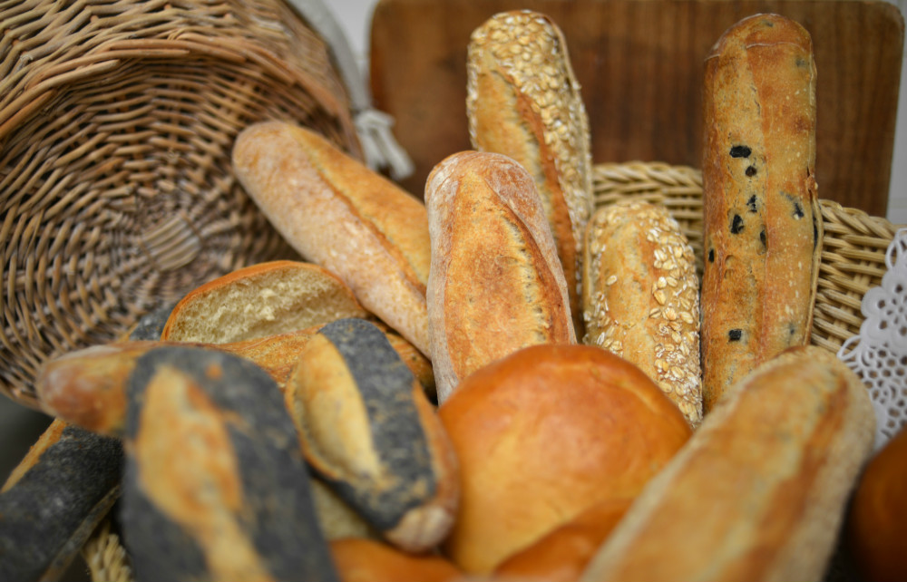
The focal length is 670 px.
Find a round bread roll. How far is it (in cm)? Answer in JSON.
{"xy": [550, 444], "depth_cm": 28.1}
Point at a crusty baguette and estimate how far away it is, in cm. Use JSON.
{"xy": [756, 199], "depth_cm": 39.6}
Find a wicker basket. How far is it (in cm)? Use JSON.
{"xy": [837, 247], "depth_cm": 38.8}
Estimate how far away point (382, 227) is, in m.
0.454
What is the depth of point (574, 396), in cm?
29.2
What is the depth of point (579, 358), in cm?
30.8
